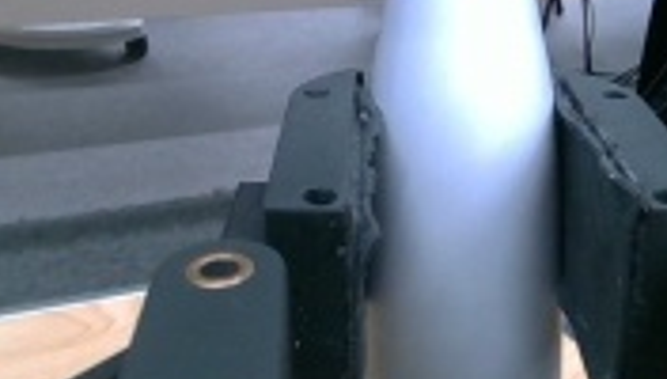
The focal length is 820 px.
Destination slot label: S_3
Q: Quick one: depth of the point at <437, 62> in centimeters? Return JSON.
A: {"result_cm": 9.4}
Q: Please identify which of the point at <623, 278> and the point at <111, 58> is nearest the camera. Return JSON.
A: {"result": "point at <623, 278>"}
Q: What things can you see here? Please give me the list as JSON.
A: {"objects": ["dark gripper jaws", "smooth pale silvery object", "brass-coloured ring on a dark gripper part", "grey surface", "light wood surface", "dark cables or wires"]}
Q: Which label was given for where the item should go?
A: The destination slot label is S_3.
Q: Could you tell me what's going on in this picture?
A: A dark robotic gripper has its two jaws on either side of a smooth, pale silvery object that narrows toward the top, with a grey surface and some light wood behind it.
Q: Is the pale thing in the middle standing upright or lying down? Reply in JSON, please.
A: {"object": "pale silvery object", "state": "upright"}
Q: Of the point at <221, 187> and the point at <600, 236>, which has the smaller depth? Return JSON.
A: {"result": "point at <600, 236>"}
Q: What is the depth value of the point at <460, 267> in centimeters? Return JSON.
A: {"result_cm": 9.4}
